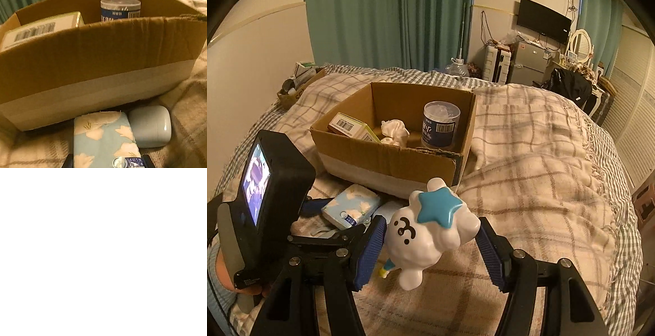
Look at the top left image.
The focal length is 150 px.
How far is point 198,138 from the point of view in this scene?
100mm

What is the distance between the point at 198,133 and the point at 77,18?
137mm

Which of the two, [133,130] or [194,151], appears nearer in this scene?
[194,151]

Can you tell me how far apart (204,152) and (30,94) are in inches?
5.75

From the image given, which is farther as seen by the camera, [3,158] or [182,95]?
[182,95]

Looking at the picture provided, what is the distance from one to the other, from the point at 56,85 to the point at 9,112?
0.178 ft

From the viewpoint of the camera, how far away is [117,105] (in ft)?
0.497

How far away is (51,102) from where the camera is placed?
0.119m

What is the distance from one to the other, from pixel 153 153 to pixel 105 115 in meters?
0.061

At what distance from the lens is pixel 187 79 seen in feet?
0.504

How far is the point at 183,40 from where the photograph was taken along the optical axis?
0.115 metres

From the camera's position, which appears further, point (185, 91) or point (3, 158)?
point (185, 91)

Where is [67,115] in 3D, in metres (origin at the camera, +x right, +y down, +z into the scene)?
(-0.034, 0.029, 0.136)

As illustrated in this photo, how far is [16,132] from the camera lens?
0.135 meters

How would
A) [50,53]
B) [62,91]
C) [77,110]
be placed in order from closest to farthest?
[50,53] → [62,91] → [77,110]

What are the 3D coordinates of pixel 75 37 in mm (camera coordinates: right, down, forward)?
(-17, -30, 90)

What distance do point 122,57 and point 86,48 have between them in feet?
0.095

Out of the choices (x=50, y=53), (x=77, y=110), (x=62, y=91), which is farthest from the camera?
(x=77, y=110)

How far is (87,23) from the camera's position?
0.858ft

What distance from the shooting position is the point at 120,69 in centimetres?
11.7

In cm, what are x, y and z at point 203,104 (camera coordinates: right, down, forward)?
(9.9, 1.5, 12.2)

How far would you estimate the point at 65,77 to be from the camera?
0.351ft

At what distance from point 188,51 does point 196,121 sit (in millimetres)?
68
